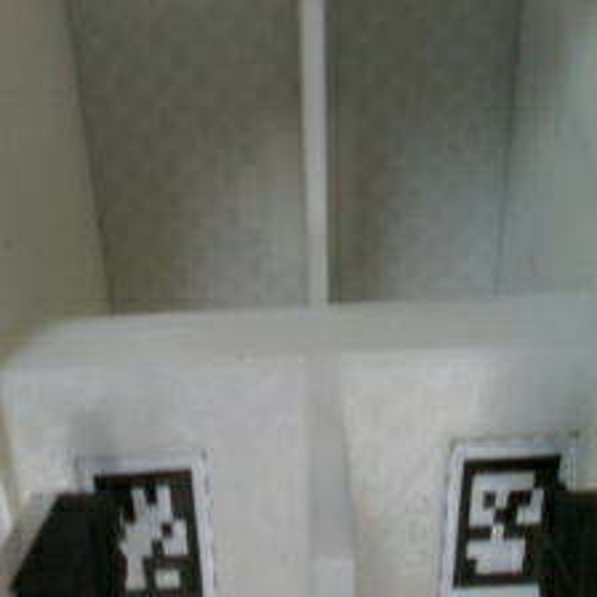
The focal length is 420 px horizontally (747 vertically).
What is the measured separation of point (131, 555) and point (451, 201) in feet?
0.339

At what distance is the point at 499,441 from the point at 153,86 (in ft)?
0.333

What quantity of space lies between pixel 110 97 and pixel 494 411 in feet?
0.355

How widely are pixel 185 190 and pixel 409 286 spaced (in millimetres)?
73

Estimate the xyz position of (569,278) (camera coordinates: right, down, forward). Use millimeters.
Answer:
(62, -2, 98)

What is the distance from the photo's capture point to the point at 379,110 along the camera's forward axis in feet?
0.405

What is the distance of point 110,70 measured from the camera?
118 millimetres

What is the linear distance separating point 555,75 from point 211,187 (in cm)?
9.2

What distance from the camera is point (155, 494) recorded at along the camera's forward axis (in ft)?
0.280

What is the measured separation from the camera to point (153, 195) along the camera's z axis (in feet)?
0.415

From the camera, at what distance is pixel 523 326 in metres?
0.081

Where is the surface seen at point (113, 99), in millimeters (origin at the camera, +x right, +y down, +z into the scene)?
(-54, -31, 120)

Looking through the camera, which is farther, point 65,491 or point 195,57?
point 195,57

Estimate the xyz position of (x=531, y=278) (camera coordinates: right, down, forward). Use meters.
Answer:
(0.062, -0.002, 0.115)

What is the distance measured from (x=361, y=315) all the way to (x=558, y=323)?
0.123ft

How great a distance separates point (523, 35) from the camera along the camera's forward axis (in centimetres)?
11.6

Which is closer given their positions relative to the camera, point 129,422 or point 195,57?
point 129,422

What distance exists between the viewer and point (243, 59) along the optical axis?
0.389 ft

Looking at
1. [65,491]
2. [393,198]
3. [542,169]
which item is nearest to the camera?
[65,491]

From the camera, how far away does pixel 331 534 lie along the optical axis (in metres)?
0.070

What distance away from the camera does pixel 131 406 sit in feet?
0.265

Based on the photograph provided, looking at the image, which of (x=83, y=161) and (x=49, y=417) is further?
(x=83, y=161)

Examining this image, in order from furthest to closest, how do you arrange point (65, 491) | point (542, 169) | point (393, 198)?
point (393, 198) → point (542, 169) → point (65, 491)
